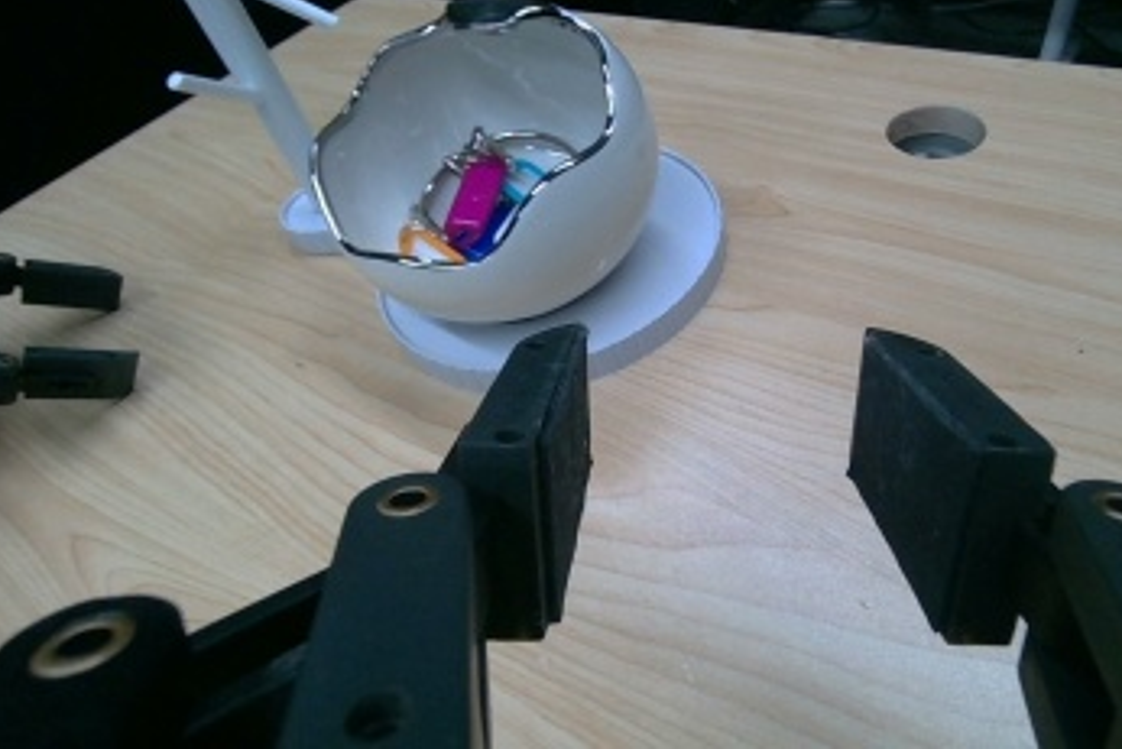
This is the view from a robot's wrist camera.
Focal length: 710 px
The breadth of the white egg-shaped bowl is about twelve centimetres.
The distance between the camera and the white egg-shaped bowl comes out to thirty-one centimetres.
